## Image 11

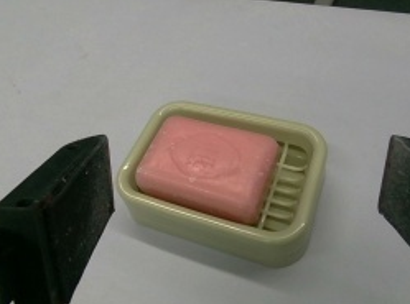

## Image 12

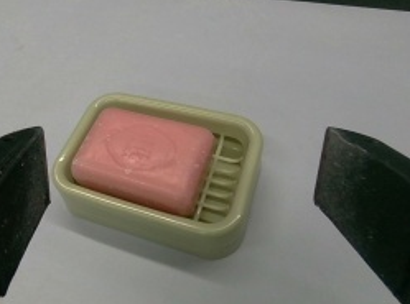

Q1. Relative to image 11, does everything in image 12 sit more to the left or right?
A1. left

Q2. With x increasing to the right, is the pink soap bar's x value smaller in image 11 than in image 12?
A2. no

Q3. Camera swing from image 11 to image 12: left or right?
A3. right

